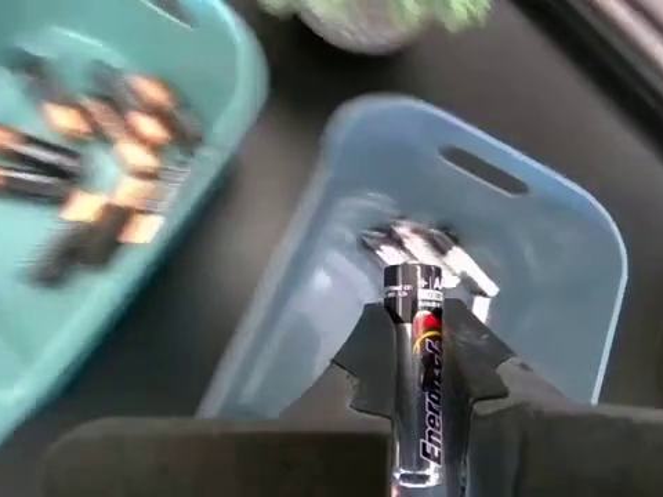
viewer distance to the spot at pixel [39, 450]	214mm
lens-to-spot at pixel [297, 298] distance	250mm
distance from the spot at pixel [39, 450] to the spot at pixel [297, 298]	142mm
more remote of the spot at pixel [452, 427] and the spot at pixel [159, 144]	the spot at pixel [159, 144]
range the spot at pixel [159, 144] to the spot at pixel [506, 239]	203mm
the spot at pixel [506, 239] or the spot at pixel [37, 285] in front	the spot at pixel [37, 285]
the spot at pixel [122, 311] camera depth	233mm
